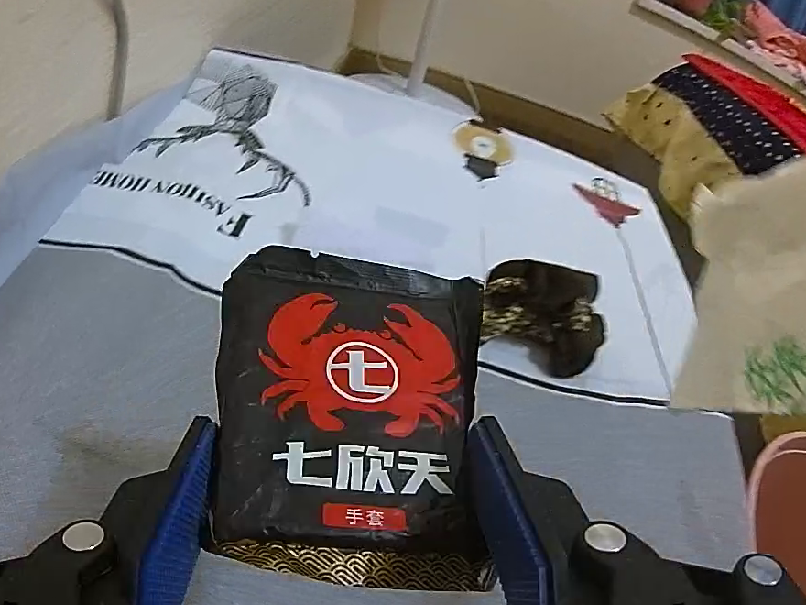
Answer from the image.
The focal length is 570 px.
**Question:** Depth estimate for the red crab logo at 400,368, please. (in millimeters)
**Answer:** 129 mm, roughly.

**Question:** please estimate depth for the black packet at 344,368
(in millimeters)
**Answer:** Somewhere near 126 mm.

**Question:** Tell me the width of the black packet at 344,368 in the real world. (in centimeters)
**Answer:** Somewhere near 5.7 cm.

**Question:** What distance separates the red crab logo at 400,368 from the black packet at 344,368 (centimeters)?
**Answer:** Around 1.3 cm, point to point.

